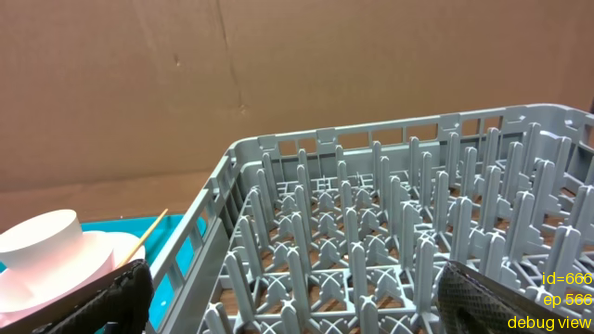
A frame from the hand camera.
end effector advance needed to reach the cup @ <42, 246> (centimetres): 17.0
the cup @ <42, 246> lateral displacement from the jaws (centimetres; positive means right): -26.0
